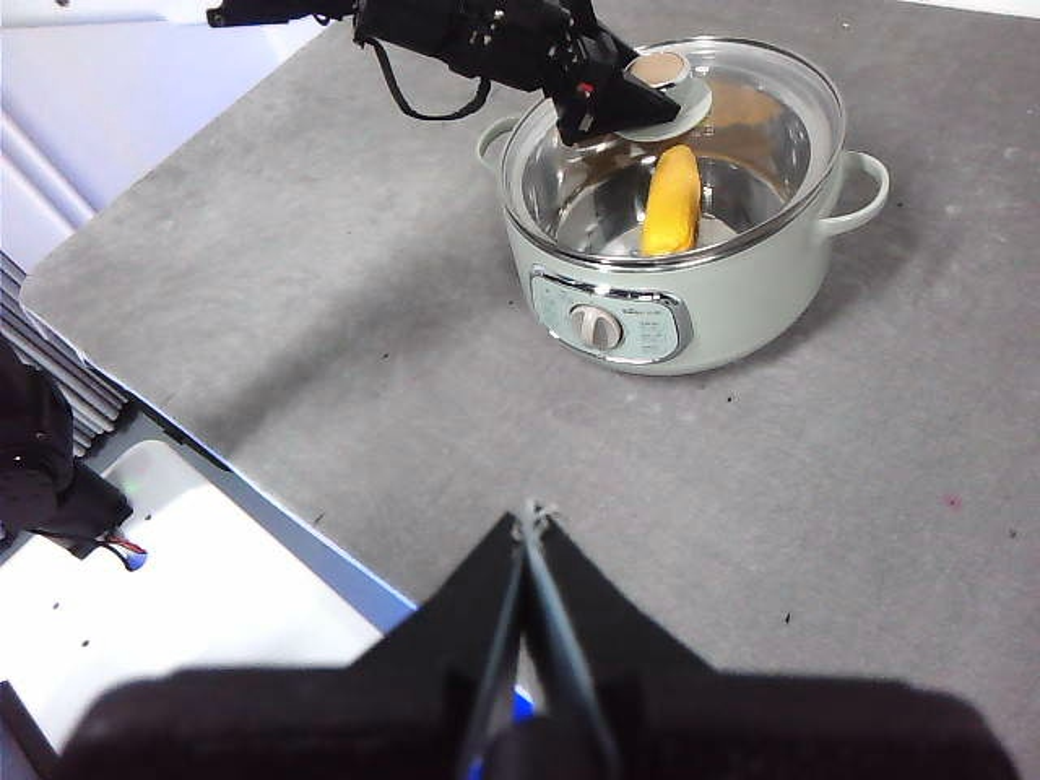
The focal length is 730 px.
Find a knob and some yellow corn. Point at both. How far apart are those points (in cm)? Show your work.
Knob: pixel (597, 325), depth: about 51.2 cm
Yellow corn: pixel (673, 203), depth: about 53.5 cm
Offset in the image plane: about 10.8 cm
Depth offset = 53.5 - 51.2 = 2.3 cm
Total distance = sqrt(offset in the image plane^2 + depth offset^2) = sqrt(10.8^2 + 2.3^2) = 11.0 cm
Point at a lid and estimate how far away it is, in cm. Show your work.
Position in the image: (767, 142)
Edges: (503, 183), (844, 126)
Apparent size = sqrt((844 - 503)^2 + (183 - 126)^2) = 346 px
Physical size: about 23.9 cm
Depth = focal length * physical size / apparent size = 730 * 23.9 / 346 = 50.4 cm
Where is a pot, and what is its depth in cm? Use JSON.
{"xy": [684, 312], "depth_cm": 49.1}
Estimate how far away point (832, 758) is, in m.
0.05
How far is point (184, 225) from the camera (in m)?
0.83
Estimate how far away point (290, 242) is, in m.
0.77
